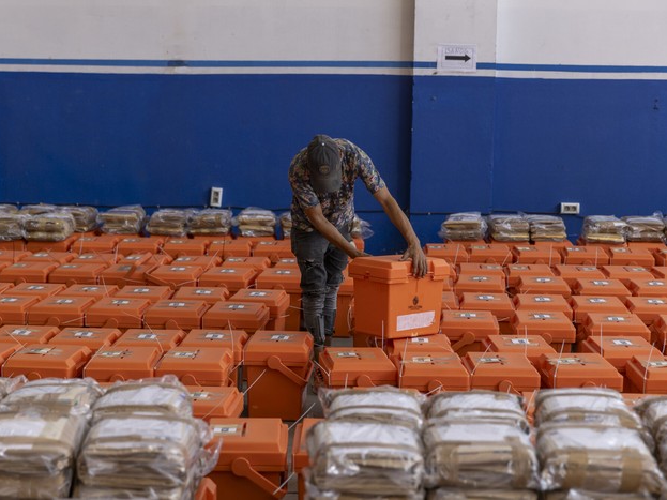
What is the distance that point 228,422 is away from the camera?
400 cm

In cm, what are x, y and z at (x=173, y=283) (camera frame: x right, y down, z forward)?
(-119, 25, 680)

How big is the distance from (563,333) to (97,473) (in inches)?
134

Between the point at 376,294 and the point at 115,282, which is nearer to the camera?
the point at 376,294

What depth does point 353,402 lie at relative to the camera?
11.2 feet

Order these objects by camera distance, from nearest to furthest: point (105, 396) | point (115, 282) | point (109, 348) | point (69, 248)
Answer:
point (105, 396) → point (109, 348) → point (115, 282) → point (69, 248)

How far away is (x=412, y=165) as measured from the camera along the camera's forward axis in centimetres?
911

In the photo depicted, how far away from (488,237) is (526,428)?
17.8 feet

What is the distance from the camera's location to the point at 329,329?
6242mm

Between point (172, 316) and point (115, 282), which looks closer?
point (172, 316)

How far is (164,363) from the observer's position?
4679 millimetres

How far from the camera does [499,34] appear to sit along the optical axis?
916cm

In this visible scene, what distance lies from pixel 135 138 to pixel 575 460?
7258 millimetres

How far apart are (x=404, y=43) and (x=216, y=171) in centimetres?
230

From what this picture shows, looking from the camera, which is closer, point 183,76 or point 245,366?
point 245,366

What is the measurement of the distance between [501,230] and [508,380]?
388cm

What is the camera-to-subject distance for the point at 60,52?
937cm

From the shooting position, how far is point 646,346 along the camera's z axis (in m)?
5.20

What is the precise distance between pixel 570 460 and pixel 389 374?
5.78 feet

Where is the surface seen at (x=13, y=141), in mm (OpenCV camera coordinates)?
(-3346, -1130, 9538)

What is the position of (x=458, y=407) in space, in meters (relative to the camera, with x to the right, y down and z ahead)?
(0.46, 0.58, 3.36)

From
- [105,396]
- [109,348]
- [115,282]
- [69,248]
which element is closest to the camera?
[105,396]

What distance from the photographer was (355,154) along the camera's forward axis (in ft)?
18.5
